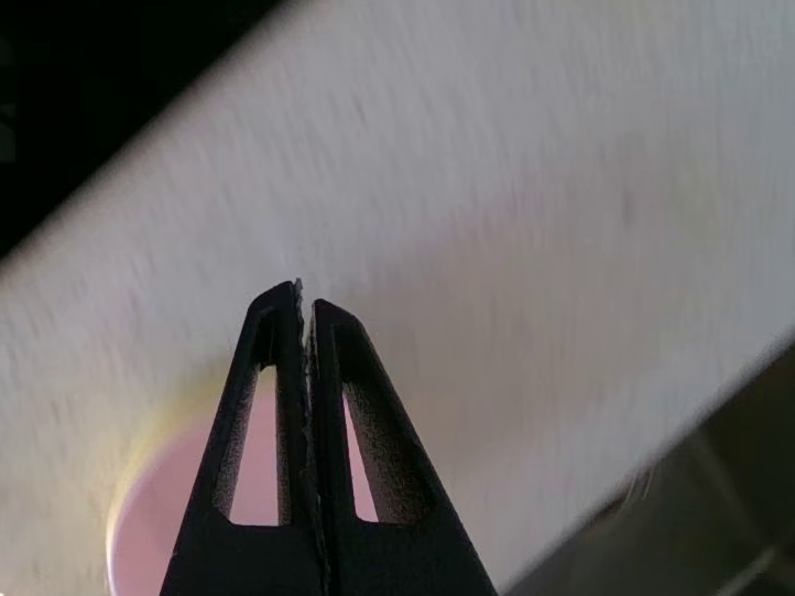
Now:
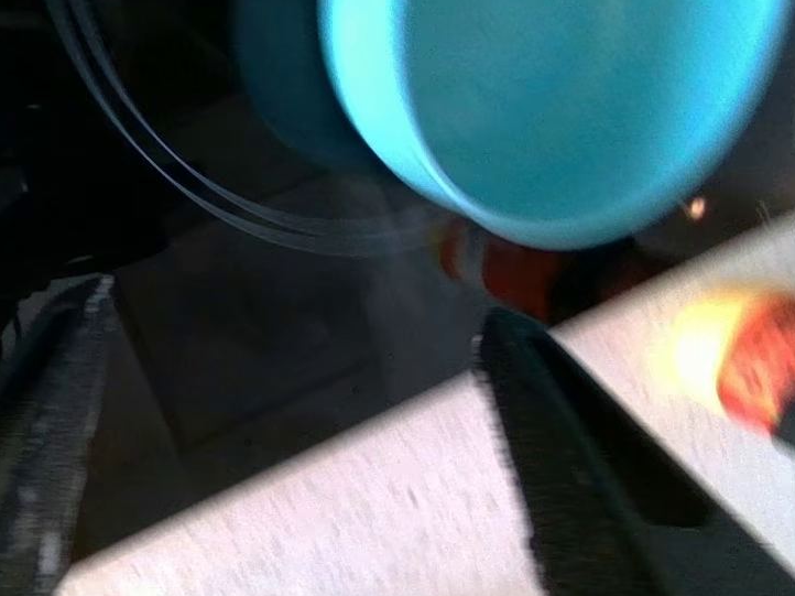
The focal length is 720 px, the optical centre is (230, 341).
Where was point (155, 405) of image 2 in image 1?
[11, 57]
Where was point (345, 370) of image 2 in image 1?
out of view
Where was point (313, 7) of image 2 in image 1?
out of view
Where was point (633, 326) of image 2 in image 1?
out of view
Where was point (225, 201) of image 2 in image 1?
out of view
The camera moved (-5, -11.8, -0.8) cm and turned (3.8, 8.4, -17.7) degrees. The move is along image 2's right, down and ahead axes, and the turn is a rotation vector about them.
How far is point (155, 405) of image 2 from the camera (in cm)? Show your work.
Same point in image 1: (11, 57)
Lens distortion: small
Corrected for the turn = (11, 57) rotated by (-3.8, -8.4, 17.7) degrees = (-7, 28)
Parallax in y = 28 − 405 = -377 px
Pixels from centre = 28 − 341 = -313 px
Depth = (focal length × move down − pixels from centre × move ahead) / parallax = (720 × (-11.8) − (-313) × (-0.8)) / (-377) = (-8496 − 250.4) / (-377) = -8746.4 / (-377) = 23.2 cm
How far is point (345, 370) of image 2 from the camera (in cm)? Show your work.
Same point in image 1: out of view, so can't triangulate
Depth by eye ≈ 24.7 cm
